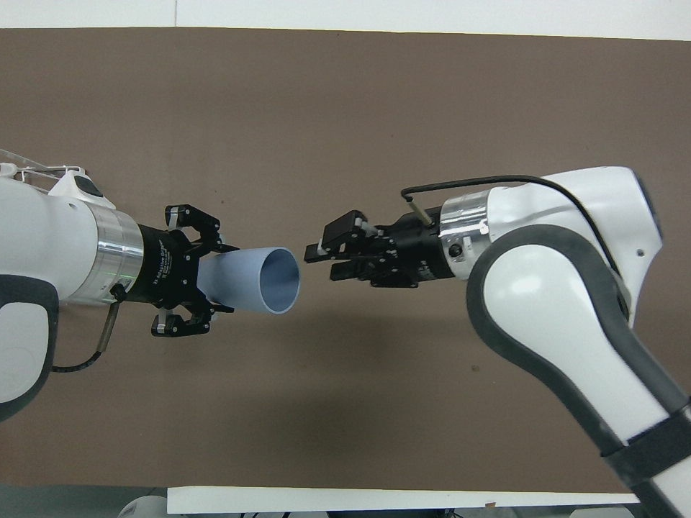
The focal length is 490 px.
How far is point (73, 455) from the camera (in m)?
0.814
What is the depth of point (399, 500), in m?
0.816
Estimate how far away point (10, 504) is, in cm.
156.6
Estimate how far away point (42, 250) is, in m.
0.350
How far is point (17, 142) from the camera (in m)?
0.876
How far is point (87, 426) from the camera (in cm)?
81.7
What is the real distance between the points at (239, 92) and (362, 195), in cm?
29.0
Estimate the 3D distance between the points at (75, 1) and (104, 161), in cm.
30.8
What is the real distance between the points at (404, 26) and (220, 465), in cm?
82.9
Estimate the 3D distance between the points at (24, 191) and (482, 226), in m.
0.357
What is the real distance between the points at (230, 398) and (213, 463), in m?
0.108
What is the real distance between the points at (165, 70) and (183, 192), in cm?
22.8
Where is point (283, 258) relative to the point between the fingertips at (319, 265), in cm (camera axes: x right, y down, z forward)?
-4.4, -0.8, 0.5
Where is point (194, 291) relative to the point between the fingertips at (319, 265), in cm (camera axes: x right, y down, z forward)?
-12.4, 2.7, -6.7
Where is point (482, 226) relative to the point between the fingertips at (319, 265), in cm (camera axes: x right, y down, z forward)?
16.8, -3.7, -14.9
